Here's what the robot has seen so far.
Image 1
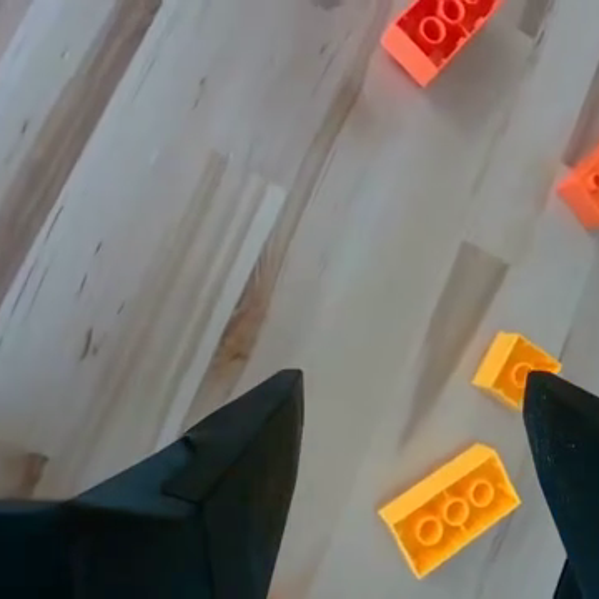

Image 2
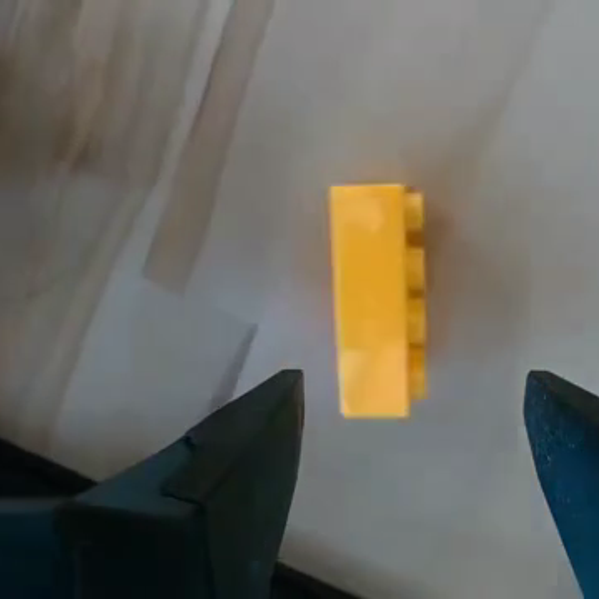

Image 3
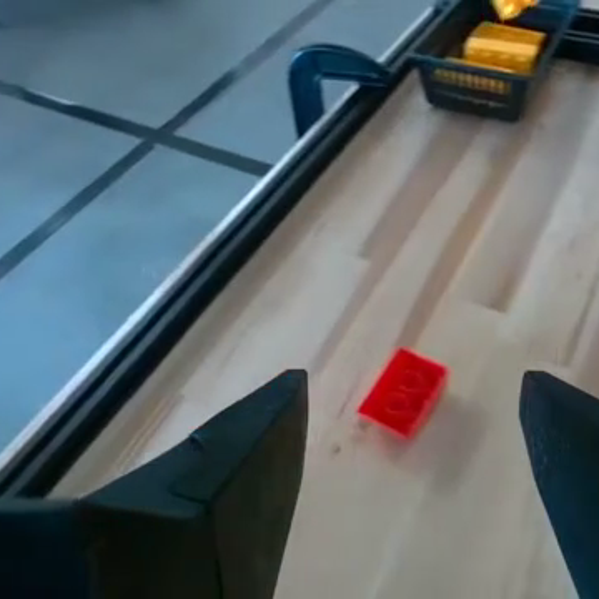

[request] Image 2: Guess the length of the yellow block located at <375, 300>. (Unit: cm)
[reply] 6.7
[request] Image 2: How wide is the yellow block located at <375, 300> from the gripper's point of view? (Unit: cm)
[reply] 2.7
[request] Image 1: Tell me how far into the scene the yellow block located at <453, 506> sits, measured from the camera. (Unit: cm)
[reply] 26.5
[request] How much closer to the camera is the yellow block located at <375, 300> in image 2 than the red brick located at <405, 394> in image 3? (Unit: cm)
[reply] 14.7
